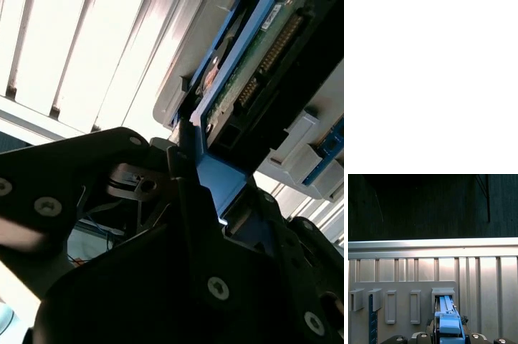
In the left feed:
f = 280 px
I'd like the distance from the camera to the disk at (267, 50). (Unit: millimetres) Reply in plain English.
The camera sees the disk at (267, 50) at a depth of 99 millimetres.
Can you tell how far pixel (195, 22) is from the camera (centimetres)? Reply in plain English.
The camera is separated from pixel (195, 22) by 22.2 centimetres.
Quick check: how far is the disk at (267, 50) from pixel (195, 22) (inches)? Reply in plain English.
The segment joining the disk at (267, 50) and pixel (195, 22) has a length of 5.7 inches.
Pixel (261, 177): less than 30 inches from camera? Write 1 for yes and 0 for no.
1
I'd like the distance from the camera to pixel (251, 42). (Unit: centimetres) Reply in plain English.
Pixel (251, 42) appears at a camera distance of 12.5 centimetres.
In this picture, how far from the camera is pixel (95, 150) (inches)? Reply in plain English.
The distance from the camera to pixel (95, 150) is 3.8 inches.
